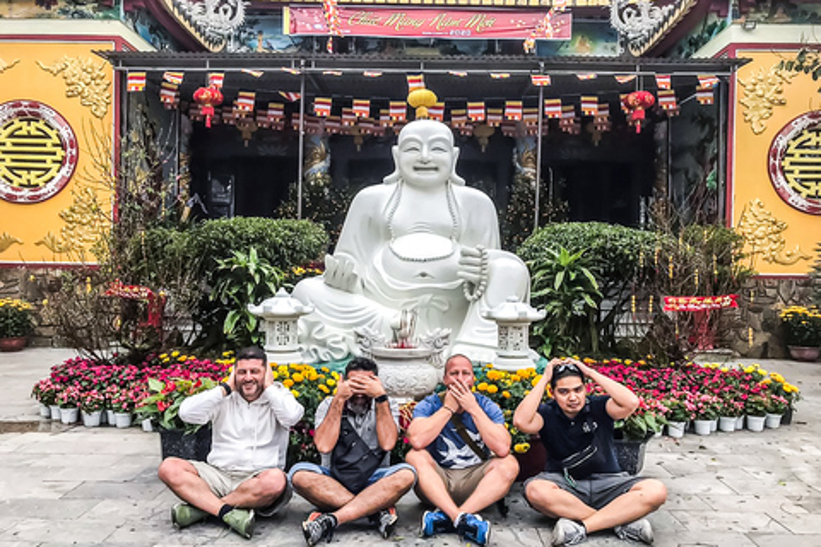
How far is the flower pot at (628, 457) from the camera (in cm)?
384.6
